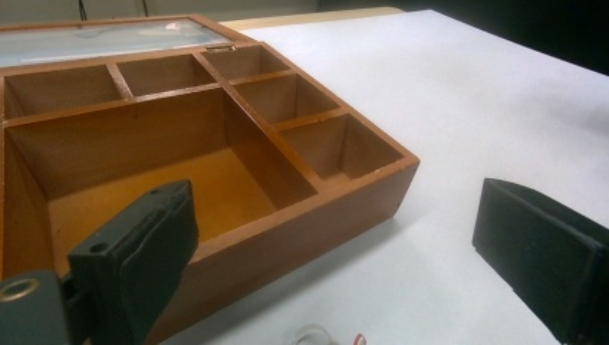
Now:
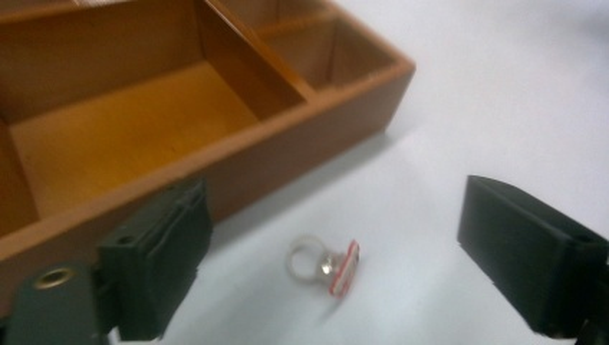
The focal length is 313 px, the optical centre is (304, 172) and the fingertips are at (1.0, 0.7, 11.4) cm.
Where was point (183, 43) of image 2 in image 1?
[210, 132]
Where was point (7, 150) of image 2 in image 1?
[43, 223]
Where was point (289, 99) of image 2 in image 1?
[301, 189]
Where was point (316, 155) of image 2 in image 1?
[326, 241]
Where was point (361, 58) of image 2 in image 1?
[369, 150]
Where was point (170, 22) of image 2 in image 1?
[201, 115]
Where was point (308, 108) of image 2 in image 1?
[318, 198]
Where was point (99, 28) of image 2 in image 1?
[141, 119]
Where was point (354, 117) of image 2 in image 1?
[362, 205]
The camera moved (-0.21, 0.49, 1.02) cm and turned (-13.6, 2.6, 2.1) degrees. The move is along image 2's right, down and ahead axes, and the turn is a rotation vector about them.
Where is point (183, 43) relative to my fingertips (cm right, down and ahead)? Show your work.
Same point in image 1: (210, 132)
Lens distortion: small, but the point shifts too little to triangulate reliably
Depth by eye ≈ 20.6 cm
Right of the camera ≈ -8.1 cm
Down from the camera ≈ -8.6 cm
Offset = (right, down, depth) - fingertips = (-8.1, -8.6, 20.6) - (1.0, 0.7, 11.4) = (-9.1, -9.3, 9.2) cm
Between the fingers? no
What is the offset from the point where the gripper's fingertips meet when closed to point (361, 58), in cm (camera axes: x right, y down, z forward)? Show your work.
Same point in image 1: (369, 150)
Lens distortion: small
Corrected for the turn = (369, 150) rotated by (13.6, -2.6, -2.1) degrees = (355, 71)
Disparity in y = 71 - 58 = 13 px
Pixels from centre = 71 - 172 = -101 px
Depth = (focal length · move down - pixels from centre · move ahead) / disparity = (313 · 0.49 - (-101) · 1.02) / 13 = (153.37 - (-103.02)) / 13 = 256.39 / 13 = 19.7 cm
Right of the camera = (x - centre x) · depth / focal length = (361 - 304) · 19.7 / 313 = 3.6 cm
Down from the camera = (y - centre y) · depth / focal length = (58 - 172) · 19.7 / 313 = -7.2 cm
Offset = (right, down, depth) - fingertips = (3.6, -7.2, 19.7) - (1.0, 0.7, 11.4) = (2.6, -7.9, 8.3) cm
Between the fingers? no
